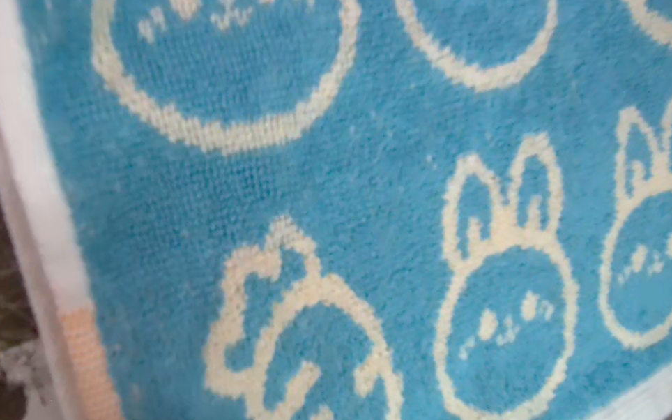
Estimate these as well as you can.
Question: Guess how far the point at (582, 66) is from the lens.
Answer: 13.3 cm

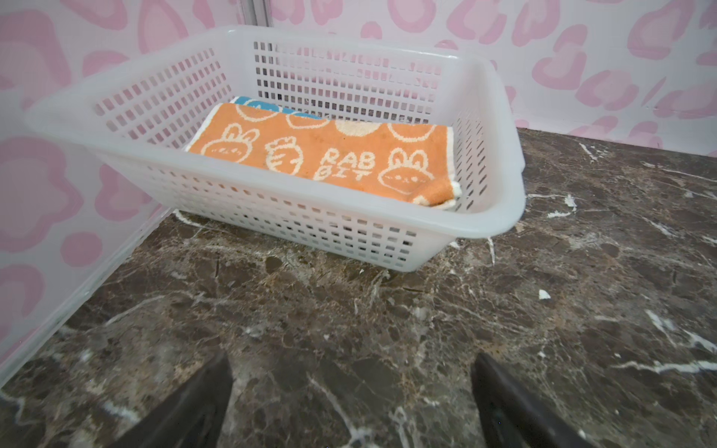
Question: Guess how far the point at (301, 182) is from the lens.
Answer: 14.0 cm

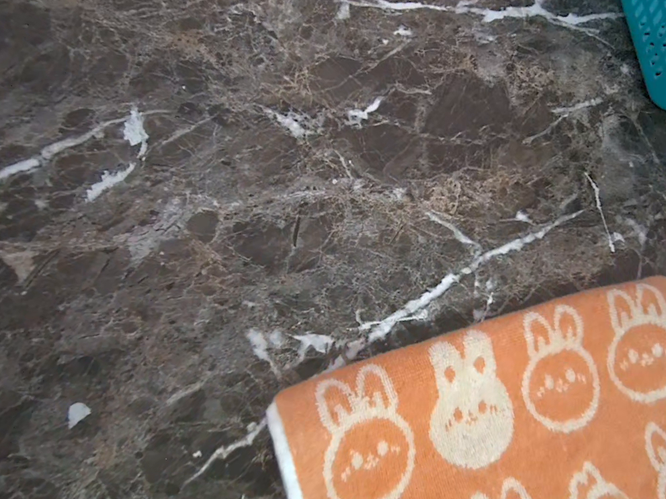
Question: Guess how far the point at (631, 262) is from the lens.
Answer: 28.5 cm

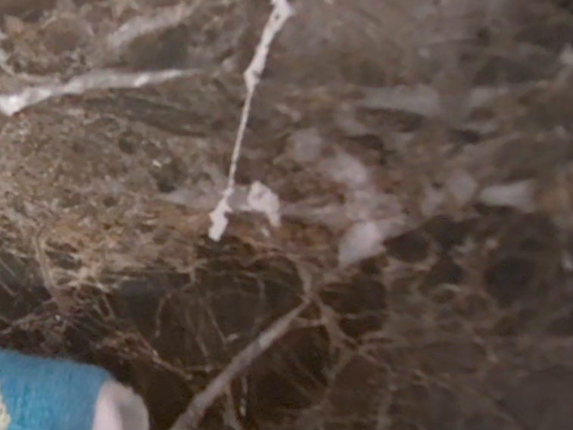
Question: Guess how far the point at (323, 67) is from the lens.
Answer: 10.2 cm

